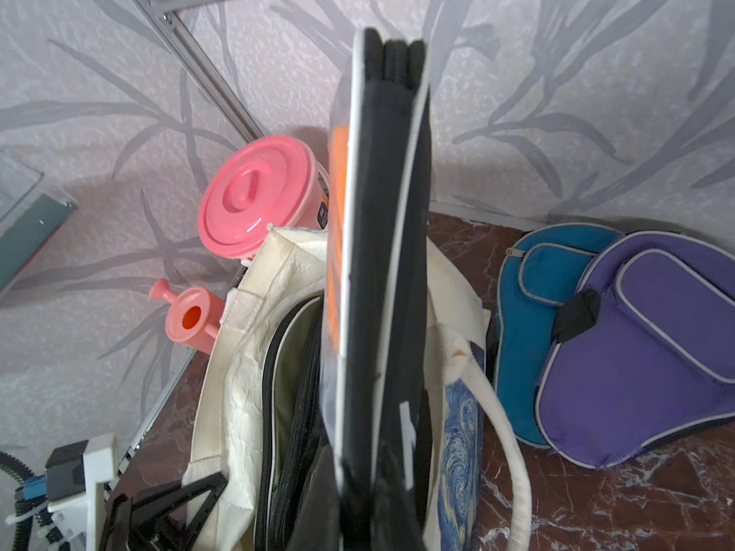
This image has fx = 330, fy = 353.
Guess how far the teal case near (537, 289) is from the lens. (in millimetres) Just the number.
445

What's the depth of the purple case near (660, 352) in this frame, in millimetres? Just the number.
378

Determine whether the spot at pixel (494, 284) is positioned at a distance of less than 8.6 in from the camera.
nope

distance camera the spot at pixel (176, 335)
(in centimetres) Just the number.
54.3

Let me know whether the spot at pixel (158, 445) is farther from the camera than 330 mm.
yep

